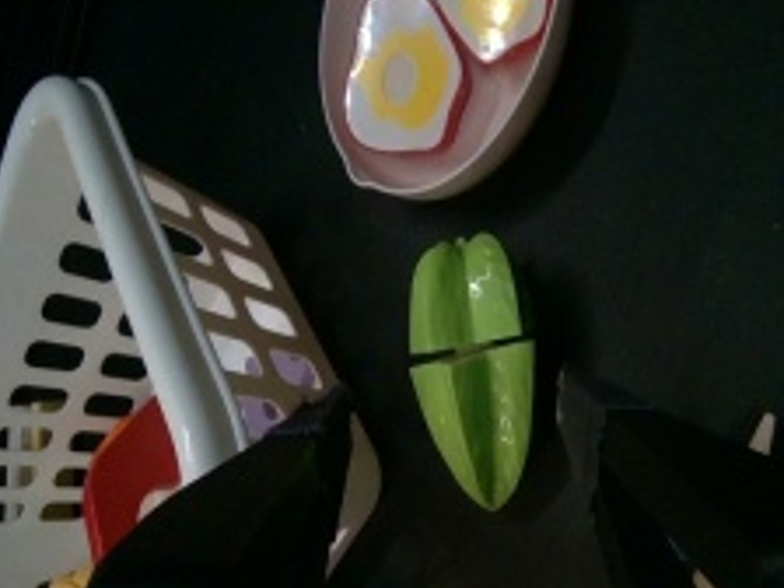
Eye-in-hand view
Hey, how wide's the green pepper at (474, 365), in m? 0.047 meters
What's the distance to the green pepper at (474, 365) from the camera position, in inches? About 7.9 inches from the camera.
